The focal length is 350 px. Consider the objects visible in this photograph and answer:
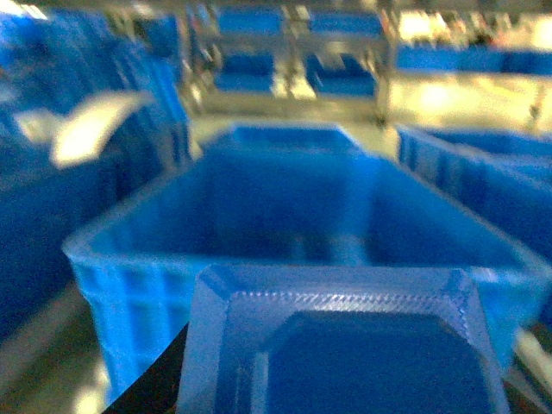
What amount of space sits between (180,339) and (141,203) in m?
0.271

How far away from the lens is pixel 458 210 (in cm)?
33.3

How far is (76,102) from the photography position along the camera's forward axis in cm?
60.8

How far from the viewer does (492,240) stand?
276mm

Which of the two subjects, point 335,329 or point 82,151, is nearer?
point 335,329

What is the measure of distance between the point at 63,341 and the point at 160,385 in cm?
37.5

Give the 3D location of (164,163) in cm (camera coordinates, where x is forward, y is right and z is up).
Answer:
(81.5, -28.1, 12.2)

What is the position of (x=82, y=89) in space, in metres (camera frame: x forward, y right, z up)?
(0.603, -0.352, 0.221)

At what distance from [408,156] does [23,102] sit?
85.4 cm

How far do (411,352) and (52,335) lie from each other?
1.328 feet

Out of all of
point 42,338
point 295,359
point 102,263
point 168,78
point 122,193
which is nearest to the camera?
point 295,359

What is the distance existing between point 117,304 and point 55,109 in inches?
21.62

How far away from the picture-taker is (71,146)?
53.8cm

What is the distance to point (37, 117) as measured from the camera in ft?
2.025

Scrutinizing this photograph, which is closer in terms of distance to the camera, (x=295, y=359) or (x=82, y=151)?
(x=295, y=359)

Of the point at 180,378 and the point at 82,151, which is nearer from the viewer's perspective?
the point at 180,378

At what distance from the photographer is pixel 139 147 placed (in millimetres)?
675

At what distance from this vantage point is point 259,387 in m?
0.058

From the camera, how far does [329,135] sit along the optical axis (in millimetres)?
1015

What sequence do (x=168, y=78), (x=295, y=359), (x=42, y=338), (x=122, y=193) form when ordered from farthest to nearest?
(x=168, y=78)
(x=122, y=193)
(x=42, y=338)
(x=295, y=359)

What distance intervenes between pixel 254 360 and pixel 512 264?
0.818ft

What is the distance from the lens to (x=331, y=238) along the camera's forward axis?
0.635 meters

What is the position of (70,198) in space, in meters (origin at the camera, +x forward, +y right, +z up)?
(0.460, -0.284, 0.022)
